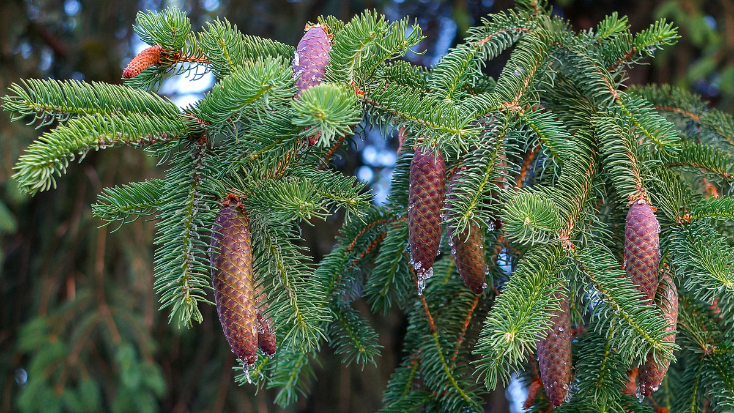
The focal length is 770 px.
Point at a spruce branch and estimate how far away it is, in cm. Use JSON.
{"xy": [185, 235], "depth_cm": 52.4}
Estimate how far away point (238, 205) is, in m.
0.541
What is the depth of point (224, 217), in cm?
52.9
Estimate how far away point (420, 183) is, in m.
0.560
